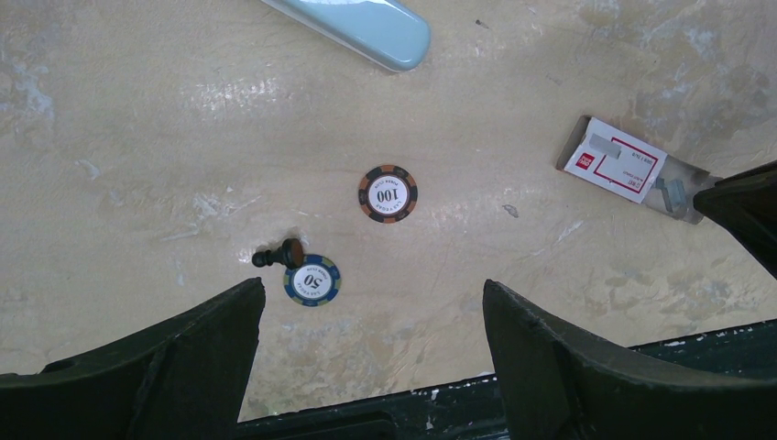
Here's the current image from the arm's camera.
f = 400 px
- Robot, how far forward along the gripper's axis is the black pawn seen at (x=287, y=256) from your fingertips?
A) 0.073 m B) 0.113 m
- A
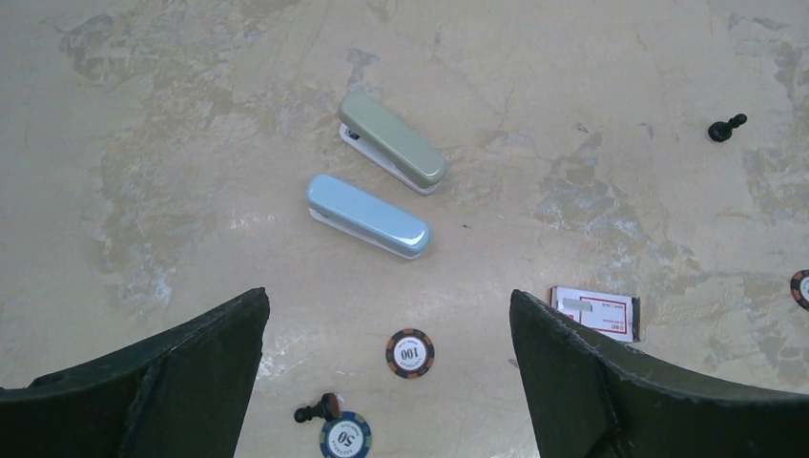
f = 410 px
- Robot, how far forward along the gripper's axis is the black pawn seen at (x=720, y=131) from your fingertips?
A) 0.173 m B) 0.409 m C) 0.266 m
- C
